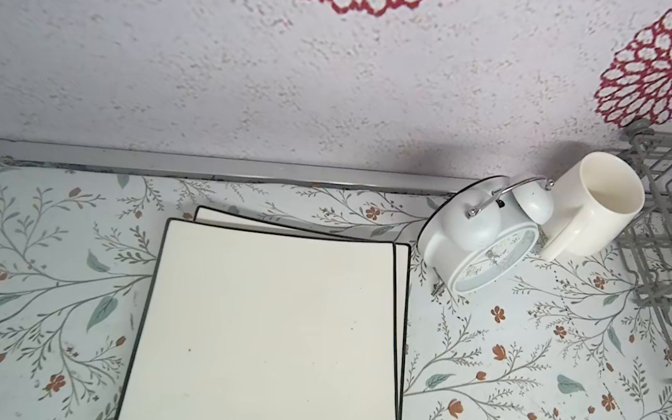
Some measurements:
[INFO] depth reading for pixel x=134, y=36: 38.6 centimeters
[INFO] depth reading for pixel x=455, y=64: 39.9 centimeters
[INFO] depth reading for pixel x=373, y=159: 50.7 centimeters
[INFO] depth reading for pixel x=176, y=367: 37.7 centimeters
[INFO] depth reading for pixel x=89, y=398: 36.4 centimeters
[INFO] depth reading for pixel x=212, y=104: 44.6 centimeters
